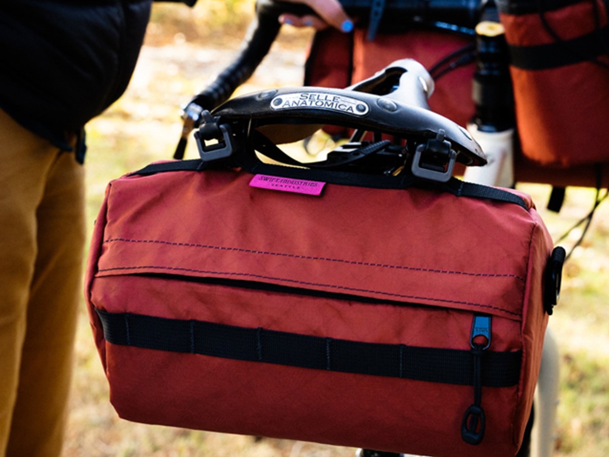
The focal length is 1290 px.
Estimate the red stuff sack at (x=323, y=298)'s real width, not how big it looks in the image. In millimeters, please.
286 mm
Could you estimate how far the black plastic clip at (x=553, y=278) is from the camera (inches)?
31.7 in
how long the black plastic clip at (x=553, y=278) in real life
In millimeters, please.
43 mm
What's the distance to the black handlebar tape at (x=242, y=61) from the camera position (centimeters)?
115.2 cm
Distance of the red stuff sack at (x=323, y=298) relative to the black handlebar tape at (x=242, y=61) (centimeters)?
41.4 cm
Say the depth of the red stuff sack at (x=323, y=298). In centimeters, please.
79.6 cm
